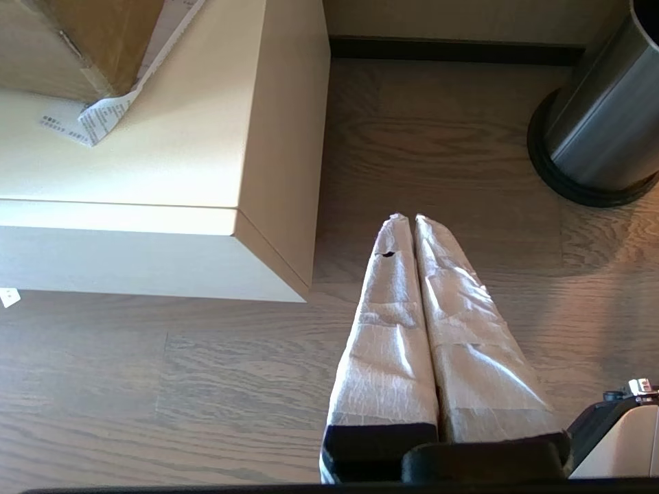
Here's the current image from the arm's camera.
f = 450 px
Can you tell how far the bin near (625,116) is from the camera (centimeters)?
52 cm.

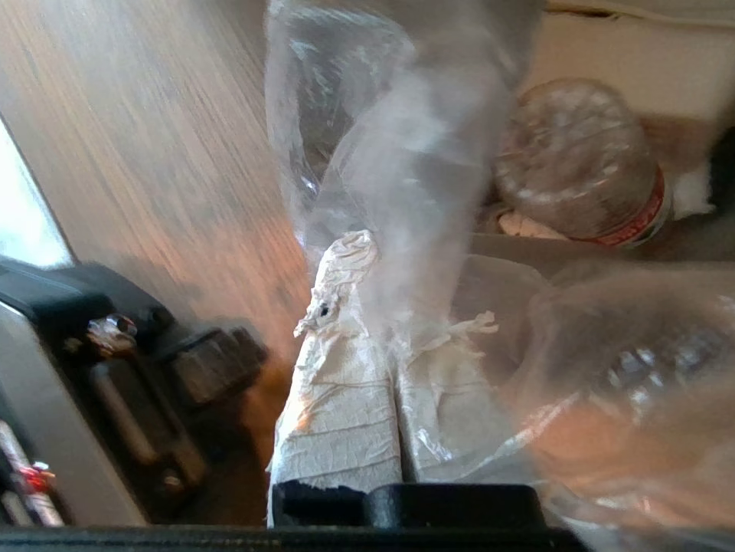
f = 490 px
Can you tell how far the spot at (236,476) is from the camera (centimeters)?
53 cm.

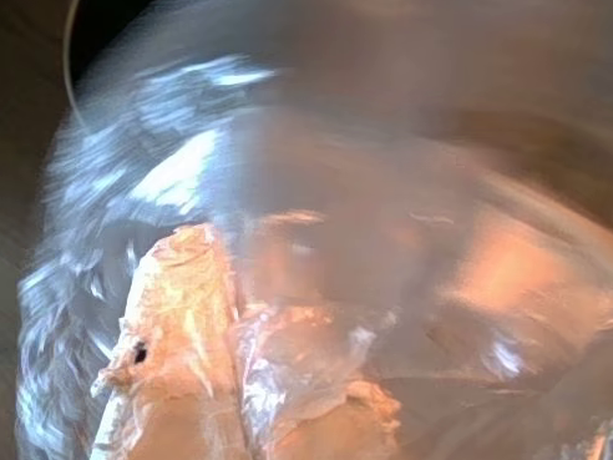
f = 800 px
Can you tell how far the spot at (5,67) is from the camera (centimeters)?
91 cm.

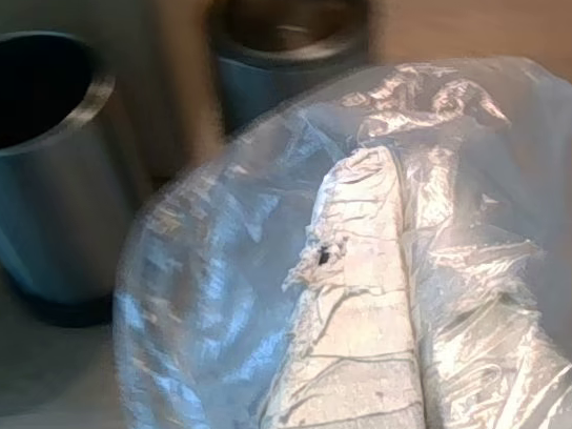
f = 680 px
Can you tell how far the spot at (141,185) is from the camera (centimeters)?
86 cm.

